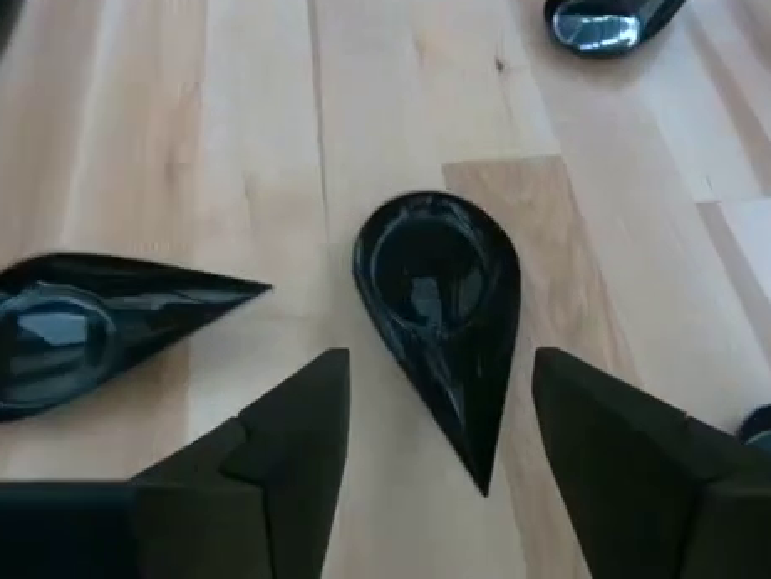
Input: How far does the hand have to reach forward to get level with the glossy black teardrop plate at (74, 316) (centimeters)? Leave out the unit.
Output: 4.5
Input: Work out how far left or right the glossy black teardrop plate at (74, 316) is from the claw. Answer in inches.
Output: 4.0 to the left
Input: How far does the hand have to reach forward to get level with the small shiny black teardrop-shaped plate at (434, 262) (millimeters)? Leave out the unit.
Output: 69
